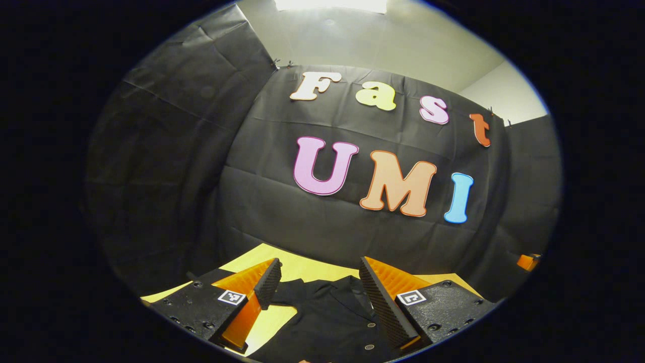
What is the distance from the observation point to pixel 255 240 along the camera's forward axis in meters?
0.784

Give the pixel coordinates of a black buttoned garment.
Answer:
[332,318]

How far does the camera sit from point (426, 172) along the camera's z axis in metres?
0.637

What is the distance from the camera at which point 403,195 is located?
666 mm

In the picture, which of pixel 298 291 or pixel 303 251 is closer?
pixel 298 291

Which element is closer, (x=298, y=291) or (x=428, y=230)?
(x=298, y=291)

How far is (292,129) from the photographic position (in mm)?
853

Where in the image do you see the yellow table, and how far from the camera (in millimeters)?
(297,269), 567 millimeters

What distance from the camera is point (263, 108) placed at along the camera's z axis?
90.0 cm

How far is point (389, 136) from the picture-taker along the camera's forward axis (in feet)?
2.314

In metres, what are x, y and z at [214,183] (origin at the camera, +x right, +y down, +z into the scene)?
(-0.619, 0.004, 0.763)

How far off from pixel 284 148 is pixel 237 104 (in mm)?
441

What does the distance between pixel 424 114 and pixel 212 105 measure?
1.079 m

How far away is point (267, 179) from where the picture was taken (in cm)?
82.1

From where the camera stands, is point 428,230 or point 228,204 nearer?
point 428,230

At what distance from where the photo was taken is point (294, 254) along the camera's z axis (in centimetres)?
70.1

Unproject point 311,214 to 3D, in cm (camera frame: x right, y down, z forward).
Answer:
(-5.3, 17.0, 75.9)

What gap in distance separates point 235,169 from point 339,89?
821 mm

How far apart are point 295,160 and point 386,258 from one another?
745 millimetres
